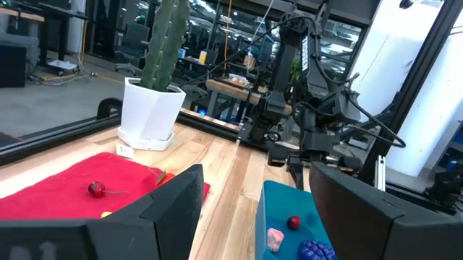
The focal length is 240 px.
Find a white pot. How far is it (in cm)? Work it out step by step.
Pixel: (152, 107)
Opposite edges: (122, 110), (174, 121)
Span in the image = sqrt((174 - 122)^2 + (121 - 110)^2) = 53 px
Physical span ≈ 11.6 cm
Depth = focal length * physical span / span in the image = 240 * 11.6 / 53 = 52.5 cm
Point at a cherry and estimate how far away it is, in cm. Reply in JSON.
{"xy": [293, 223], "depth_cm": 41.8}
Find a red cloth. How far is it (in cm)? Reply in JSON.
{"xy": [58, 198], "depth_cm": 32.4}
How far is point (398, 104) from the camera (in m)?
0.67
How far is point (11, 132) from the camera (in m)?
1.84
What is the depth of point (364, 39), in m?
4.45
